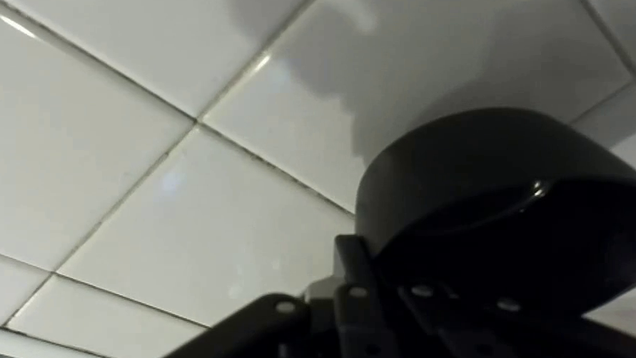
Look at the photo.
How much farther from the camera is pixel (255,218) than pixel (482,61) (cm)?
3.9 cm

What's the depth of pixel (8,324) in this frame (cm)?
25.3 cm

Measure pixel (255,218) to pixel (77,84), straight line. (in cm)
9.1 cm

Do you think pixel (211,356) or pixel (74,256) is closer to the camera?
Pixel (211,356)

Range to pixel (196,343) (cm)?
10.3 cm

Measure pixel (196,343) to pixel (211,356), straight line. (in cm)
0.6 cm

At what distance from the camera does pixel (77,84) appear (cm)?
16.6 cm

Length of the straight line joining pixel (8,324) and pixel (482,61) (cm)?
25.2 cm

